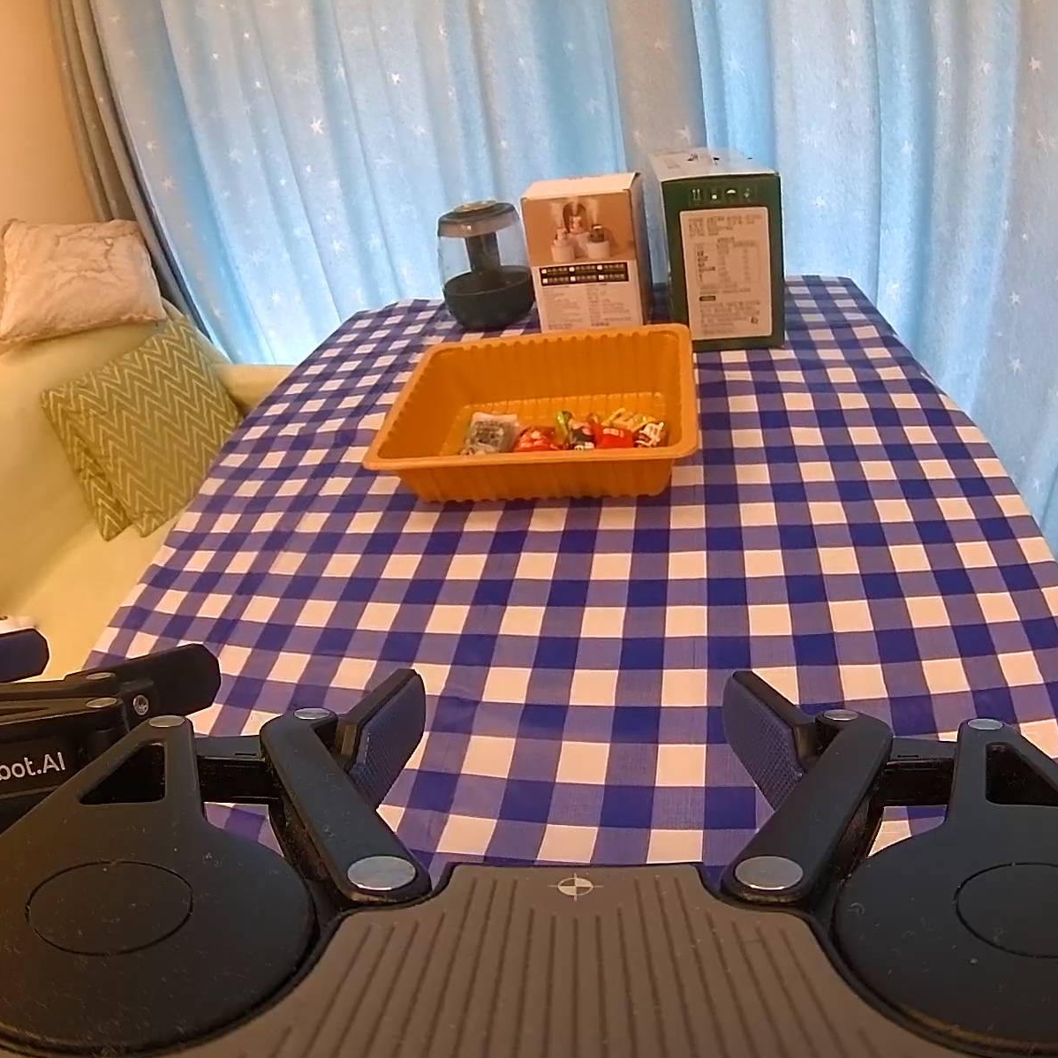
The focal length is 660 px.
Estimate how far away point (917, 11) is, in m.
0.625
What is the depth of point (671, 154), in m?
0.773
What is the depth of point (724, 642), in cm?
41.8
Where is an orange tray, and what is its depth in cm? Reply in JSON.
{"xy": [642, 369], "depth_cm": 65.1}
